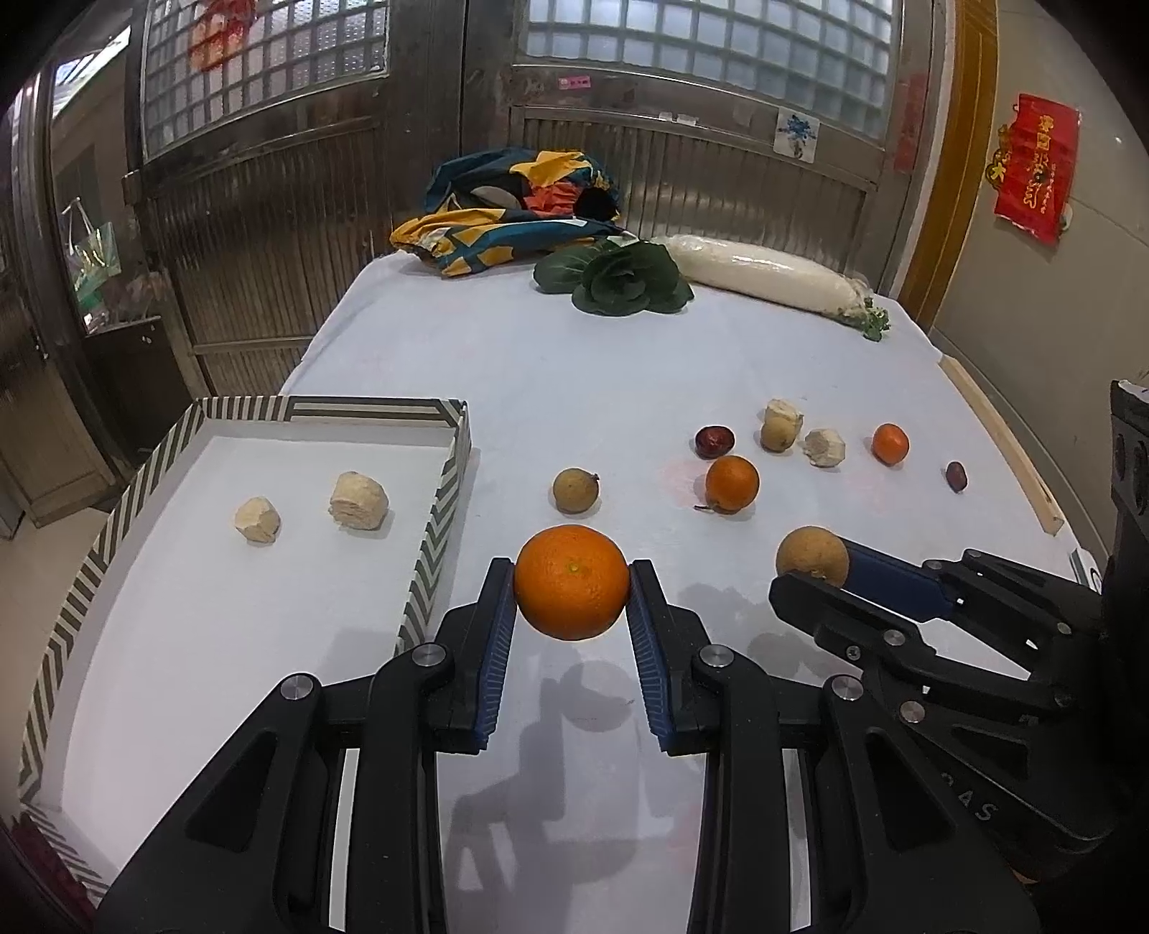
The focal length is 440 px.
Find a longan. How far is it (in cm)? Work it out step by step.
Pixel: (575, 491)
Edges: (552, 491), (599, 491)
Apparent size = 599 - 552 = 47 px
Physical size ≈ 2.5 cm
Distance = focal length · physical size / apparent size = 440 · 2.5 / 47 = 23.4 cm
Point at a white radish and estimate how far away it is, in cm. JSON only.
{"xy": [769, 274], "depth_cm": 47.7}
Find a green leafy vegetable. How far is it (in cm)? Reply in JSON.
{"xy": [625, 279], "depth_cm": 44.4}
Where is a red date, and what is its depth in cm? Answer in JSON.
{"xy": [713, 440], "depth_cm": 27.7}
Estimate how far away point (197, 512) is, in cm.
21.4
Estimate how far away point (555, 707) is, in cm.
16.8
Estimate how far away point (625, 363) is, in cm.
36.2
